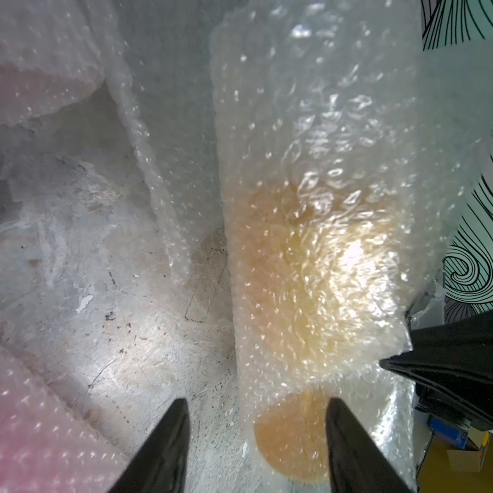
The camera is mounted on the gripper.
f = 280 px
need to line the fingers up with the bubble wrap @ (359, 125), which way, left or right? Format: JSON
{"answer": "right"}
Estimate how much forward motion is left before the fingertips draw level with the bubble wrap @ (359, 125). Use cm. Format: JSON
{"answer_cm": 3.9}
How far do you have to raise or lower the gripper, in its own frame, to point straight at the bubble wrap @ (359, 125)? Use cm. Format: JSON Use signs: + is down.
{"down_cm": -8.1}
